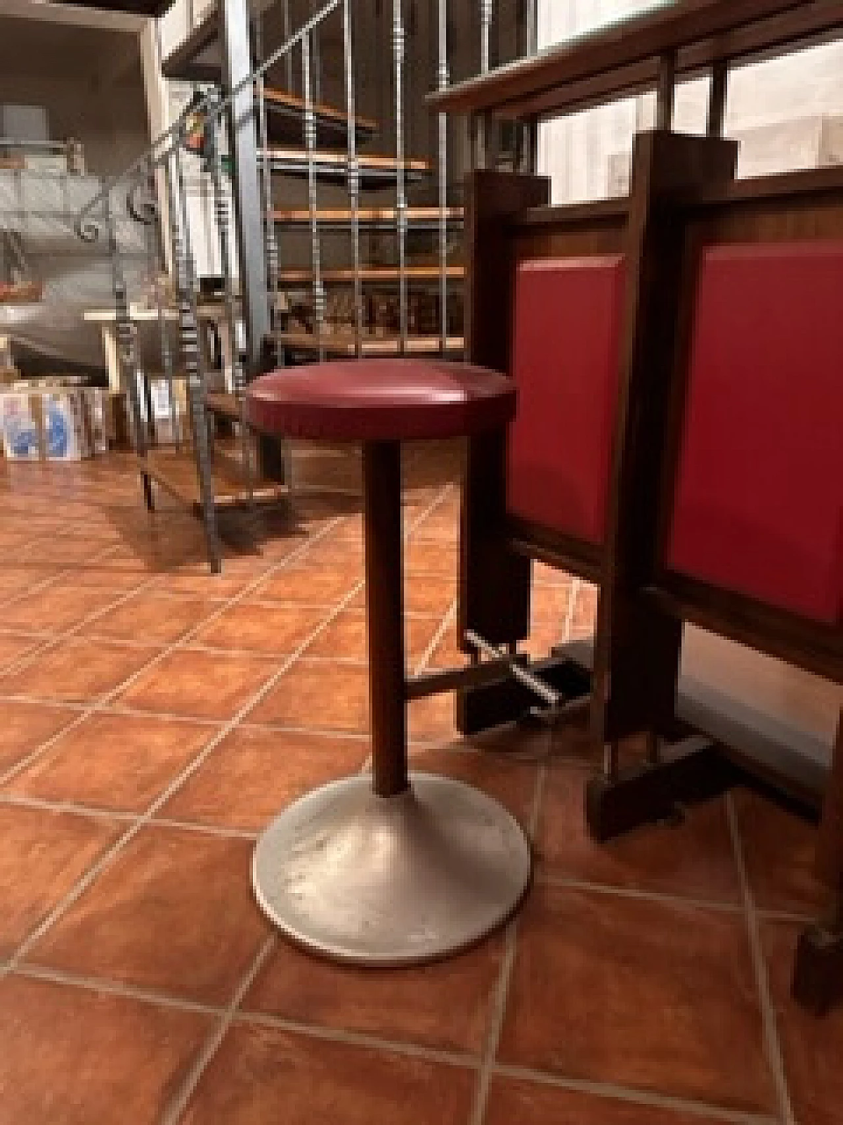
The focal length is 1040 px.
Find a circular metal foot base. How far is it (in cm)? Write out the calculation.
Position in the image: (391, 871)
Opposite edges: (252, 880), (528, 862)
Size in the image = √((528 - 252)² + (880 - 862)²) = 277 px
True size ≈ 40.7 cm
Distance from the camera = focal length · true size / size in the image = 1040 · 40.7 / 277 = 152.8 cm
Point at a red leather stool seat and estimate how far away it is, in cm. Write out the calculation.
Position in the image: (381, 399)
Opposite edges: (249, 402), (514, 397)
Size in the image = √((514 - 249)² + (402 - 397)²) = 265 px
True size ≈ 32.3 cm
Distance from the camera = focal length · true size / size in the image = 1040 · 32.3 / 265 = 126.8 cm
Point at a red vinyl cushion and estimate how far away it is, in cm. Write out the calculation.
Position in the image: (566, 393)
Opposite edges: (559, 530), (572, 260)
Size in the image = √((572 - 559)² + (530 - 260)²) = 270 px
True size ≈ 41.8 cm
Distance from the camera = focal length · true size / size in the image = 1040 · 41.8 / 270 = 161.0 cm
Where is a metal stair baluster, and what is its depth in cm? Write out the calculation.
Position in the image: (191, 350)
Opposite edges: (181, 130), (215, 573)
Size in the image = √((215 - 181)² + (573 - 130)²) = 444 px
True size ≈ 115.9 cm
Distance from the camera = focal length · true size / size in the image = 1040 · 115.9 / 444 = 271.5 cm
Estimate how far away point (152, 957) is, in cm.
142.5
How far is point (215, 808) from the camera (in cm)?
173.1
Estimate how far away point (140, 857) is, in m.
1.614
